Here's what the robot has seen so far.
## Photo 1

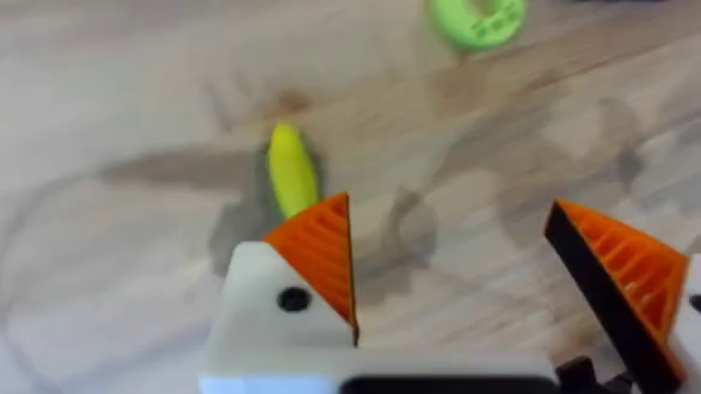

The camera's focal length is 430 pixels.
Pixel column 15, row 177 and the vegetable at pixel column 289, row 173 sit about nineteen centimetres from each other.
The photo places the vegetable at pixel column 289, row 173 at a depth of thirty-three centimetres.
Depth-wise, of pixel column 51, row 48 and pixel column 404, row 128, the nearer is pixel column 51, row 48.
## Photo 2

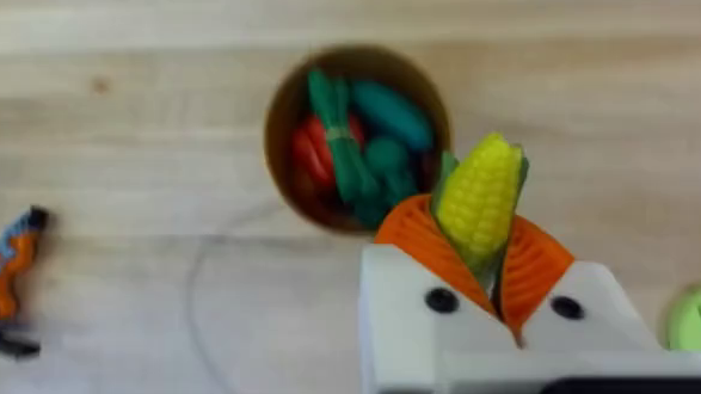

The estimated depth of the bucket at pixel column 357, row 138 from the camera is thirty-two centimetres.
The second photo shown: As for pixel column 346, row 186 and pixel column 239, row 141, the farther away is pixel column 239, row 141.
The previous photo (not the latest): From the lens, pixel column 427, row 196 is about thirty-nine centimetres away.
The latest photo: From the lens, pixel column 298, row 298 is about thirty-nine centimetres away.
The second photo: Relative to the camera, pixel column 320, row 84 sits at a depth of thirty-two centimetres.
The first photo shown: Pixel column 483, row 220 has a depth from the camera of forty-one centimetres.
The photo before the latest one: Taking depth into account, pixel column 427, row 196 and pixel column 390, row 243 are five centimetres apart.
